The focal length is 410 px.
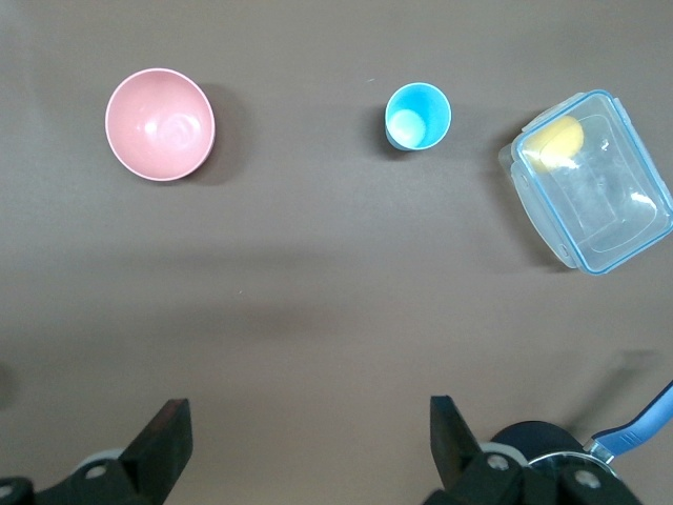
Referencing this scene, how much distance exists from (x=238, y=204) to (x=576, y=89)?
19.20 inches

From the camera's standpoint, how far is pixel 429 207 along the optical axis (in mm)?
564

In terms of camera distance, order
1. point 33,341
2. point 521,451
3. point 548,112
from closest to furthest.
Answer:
point 548,112 → point 521,451 → point 33,341

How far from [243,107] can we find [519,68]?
0.377 meters

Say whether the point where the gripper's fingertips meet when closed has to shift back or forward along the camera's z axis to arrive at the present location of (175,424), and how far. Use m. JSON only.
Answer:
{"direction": "back", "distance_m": 0.030}

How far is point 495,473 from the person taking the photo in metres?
0.099

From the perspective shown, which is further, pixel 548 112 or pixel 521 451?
pixel 521 451

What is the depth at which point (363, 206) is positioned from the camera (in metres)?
0.564

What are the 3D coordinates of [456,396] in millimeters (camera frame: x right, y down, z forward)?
(173, 208, 596)

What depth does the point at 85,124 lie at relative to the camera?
55.2 cm

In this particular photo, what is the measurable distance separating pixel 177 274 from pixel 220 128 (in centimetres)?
21.1

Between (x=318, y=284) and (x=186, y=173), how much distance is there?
0.751 ft

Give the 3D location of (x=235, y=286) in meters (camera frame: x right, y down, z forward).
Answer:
(-0.148, 0.046, 0.577)

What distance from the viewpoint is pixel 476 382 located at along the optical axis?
23.35 inches

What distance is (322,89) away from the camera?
54.7 centimetres

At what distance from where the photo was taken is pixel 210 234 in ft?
1.865

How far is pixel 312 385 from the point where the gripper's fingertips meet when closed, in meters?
0.450

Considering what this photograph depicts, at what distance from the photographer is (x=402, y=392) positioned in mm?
595

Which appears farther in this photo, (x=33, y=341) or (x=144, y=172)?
(x=33, y=341)

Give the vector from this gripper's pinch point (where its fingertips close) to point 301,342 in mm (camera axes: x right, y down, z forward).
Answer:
(-44, 67, 422)

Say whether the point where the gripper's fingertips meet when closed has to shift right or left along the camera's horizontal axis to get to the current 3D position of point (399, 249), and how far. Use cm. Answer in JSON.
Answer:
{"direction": "right", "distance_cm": 9.5}

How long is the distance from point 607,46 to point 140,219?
0.678 meters

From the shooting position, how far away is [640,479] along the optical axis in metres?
0.608

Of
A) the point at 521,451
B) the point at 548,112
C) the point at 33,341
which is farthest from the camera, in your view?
the point at 33,341

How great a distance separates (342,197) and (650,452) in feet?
1.952

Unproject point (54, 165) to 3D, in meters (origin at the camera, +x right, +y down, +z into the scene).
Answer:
(-0.395, -0.123, 0.558)

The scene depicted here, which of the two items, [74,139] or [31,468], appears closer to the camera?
[74,139]
